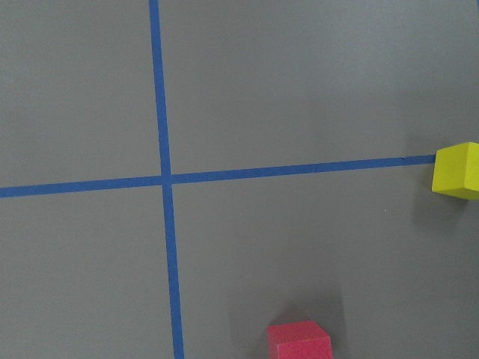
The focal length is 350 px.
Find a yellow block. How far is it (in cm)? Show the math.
Pixel: (456, 167)
Endpoints: (455, 146), (455, 196)
Size in pixels = 196 - 146 = 50 px
Physical size: about 5.4 cm
Distance from the camera = focal length * physical size / size in pixels = 350 * 5.4 / 50 = 37.8 cm
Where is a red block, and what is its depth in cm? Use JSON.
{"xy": [303, 339], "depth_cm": 31.7}
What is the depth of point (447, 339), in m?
0.38
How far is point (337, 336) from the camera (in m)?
0.37
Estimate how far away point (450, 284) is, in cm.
38.9
